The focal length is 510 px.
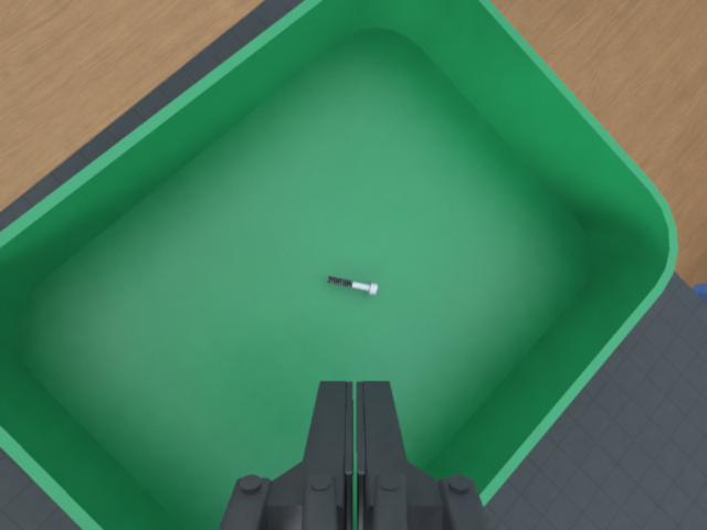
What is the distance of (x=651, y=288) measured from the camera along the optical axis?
9.47 inches

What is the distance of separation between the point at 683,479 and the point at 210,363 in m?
0.277

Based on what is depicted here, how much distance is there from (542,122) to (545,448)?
0.583ft

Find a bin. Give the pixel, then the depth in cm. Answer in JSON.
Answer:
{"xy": [287, 190], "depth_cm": 27.1}

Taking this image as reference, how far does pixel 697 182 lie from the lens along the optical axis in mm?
1350

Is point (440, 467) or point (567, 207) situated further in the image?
point (567, 207)

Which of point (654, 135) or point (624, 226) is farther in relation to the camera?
point (654, 135)

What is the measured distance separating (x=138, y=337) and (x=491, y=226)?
0.643ft

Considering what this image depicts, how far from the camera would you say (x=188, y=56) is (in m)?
1.130

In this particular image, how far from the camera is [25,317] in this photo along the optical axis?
24.0 cm

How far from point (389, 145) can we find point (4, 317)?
0.205m

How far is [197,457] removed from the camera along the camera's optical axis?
0.246 m

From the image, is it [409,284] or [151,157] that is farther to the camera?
[409,284]

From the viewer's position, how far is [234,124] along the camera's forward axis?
268 millimetres

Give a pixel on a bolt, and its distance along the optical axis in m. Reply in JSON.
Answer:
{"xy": [357, 285], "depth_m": 0.266}

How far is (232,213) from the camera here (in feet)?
0.867

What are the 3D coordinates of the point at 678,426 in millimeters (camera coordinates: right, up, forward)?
(192, -95, 302)

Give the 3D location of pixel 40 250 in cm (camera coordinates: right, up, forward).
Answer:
(-13.1, 0.6, 21.5)

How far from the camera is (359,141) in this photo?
0.283m
